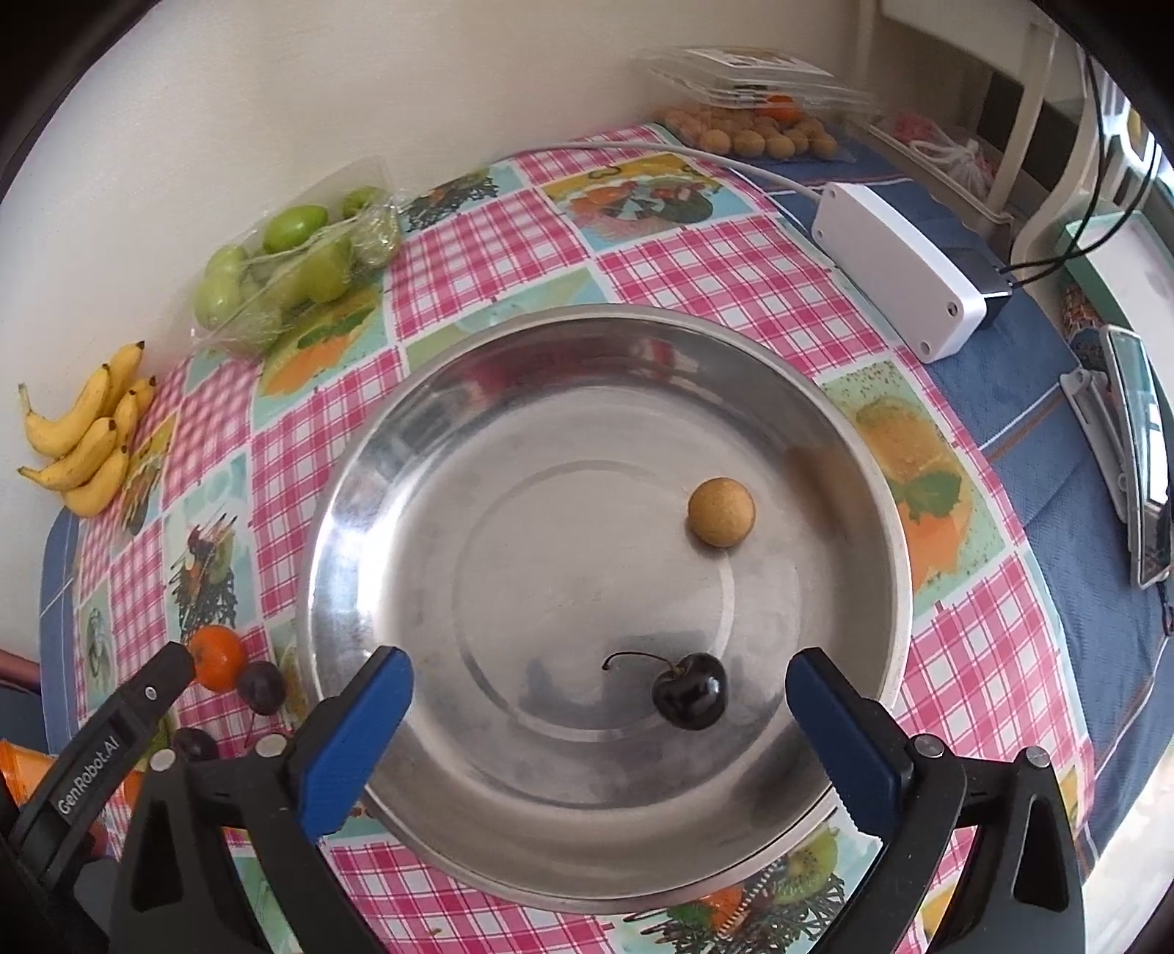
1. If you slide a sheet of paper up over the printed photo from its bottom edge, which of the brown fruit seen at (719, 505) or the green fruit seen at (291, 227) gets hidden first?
the brown fruit
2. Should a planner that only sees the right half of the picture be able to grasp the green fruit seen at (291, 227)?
no
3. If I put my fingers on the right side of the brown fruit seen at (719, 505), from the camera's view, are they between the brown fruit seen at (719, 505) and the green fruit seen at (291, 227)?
no
